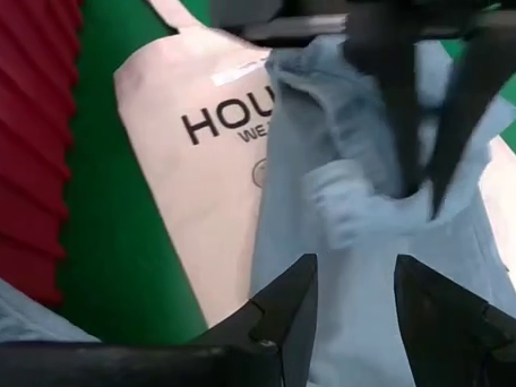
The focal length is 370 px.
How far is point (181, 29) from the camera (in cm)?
34.7
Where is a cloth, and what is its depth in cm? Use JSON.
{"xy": [302, 218], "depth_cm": 29.4}
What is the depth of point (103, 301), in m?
0.268
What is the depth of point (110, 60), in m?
0.335
